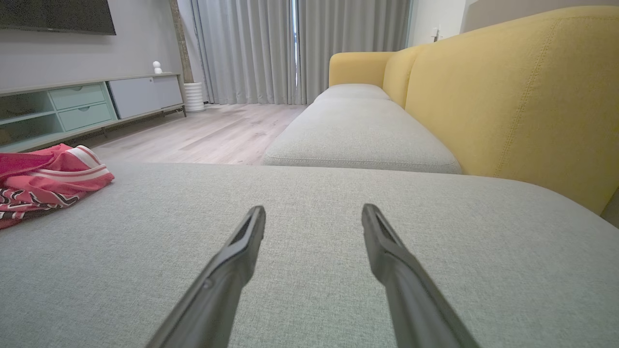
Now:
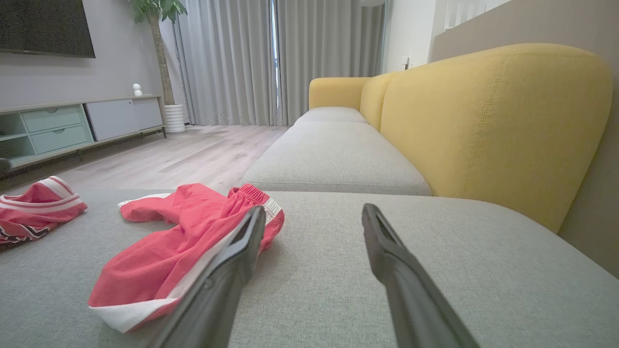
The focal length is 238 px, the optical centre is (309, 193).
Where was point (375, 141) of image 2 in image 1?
[401, 118]
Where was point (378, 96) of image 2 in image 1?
[404, 71]
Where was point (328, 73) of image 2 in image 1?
[350, 48]
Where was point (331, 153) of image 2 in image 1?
[354, 130]
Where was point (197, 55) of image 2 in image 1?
[215, 31]
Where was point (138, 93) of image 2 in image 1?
[158, 70]
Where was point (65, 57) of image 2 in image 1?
[86, 35]
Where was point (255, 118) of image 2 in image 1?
[273, 96]
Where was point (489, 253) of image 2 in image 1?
[533, 234]
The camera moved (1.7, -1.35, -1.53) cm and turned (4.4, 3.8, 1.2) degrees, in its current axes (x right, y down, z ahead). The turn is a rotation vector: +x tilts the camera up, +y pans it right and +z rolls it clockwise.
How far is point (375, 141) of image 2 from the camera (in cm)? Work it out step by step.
Match in image 1: (401, 118)
Lens distortion: small
Without the rotation = (401, 118) rotated by (-4.4, -3.8, -1.2) degrees = (380, 137)
Shift in x = 380 - 375 = 5 px, too small to triangulate
Depth ≈ 100.9 cm
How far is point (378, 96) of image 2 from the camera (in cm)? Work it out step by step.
Match in image 1: (404, 71)
Lens distortion: small
Without the rotation = (404, 71) rotated by (-4.4, -3.8, -1.2) degrees = (381, 94)
Shift in x = 381 - 378 = 3 px, too small to triangulate
Depth ≈ 165.2 cm
